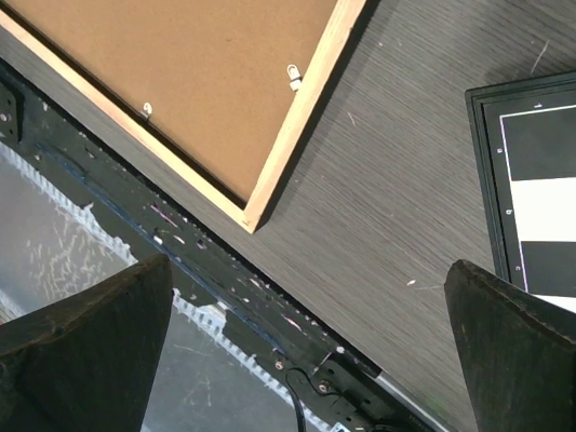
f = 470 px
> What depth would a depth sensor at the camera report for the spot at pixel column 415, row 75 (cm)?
26.2 centimetres
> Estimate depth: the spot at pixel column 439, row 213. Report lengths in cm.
29.3 centimetres
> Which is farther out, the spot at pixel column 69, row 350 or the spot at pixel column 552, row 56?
the spot at pixel column 552, row 56
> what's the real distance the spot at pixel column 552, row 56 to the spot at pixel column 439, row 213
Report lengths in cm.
11.2 centimetres
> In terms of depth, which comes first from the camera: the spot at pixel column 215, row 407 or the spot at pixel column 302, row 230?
the spot at pixel column 302, row 230
